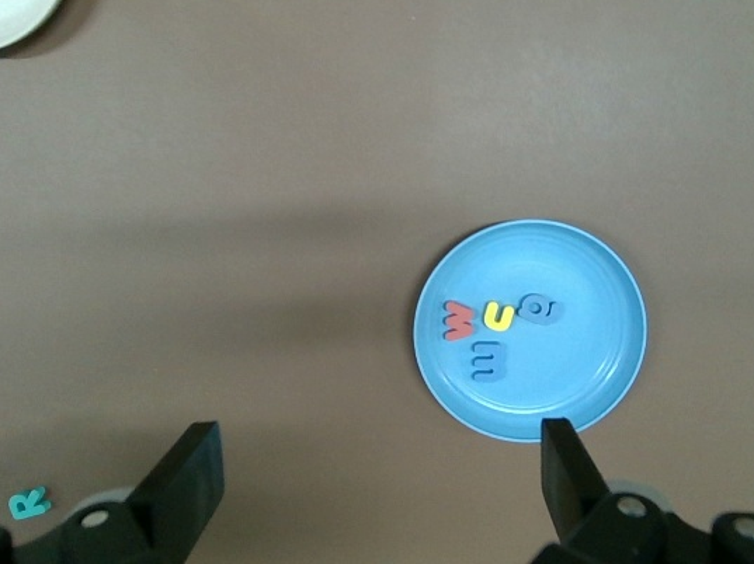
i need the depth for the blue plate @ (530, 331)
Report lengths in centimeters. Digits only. 48.2
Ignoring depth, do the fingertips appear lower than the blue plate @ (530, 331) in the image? yes
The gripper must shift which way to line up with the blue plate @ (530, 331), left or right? right
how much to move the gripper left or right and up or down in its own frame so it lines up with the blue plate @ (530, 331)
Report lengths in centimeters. right by 11.3 and down by 6.8
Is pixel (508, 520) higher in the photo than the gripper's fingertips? no
